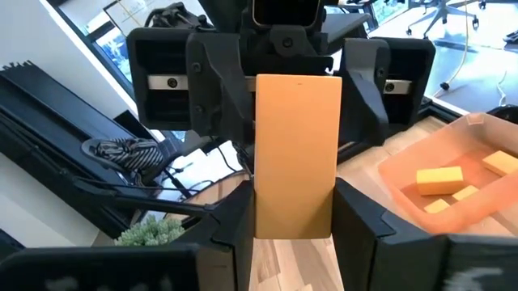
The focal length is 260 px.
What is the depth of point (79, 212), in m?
0.547
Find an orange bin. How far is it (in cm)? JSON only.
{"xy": [453, 182], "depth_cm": 38.8}
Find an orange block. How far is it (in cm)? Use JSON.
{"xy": [295, 153], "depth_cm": 9.3}
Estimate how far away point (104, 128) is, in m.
2.929
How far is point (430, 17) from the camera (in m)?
3.005
